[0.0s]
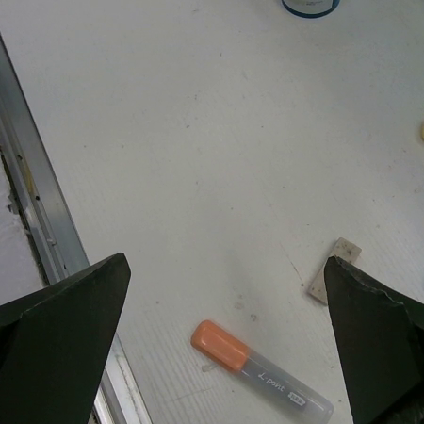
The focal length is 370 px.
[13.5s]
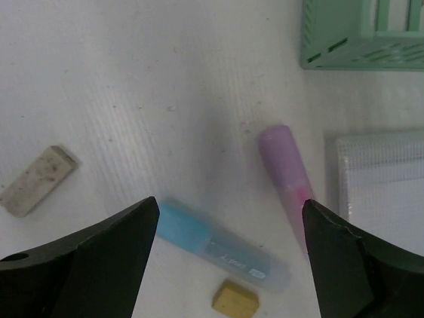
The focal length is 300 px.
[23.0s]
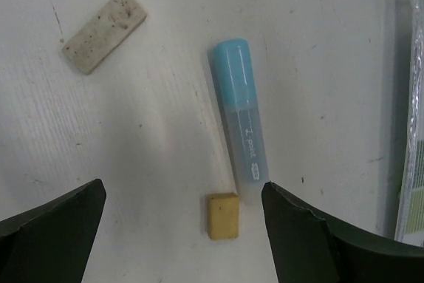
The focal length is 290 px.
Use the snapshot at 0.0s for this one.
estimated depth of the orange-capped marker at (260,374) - 0.27 meters
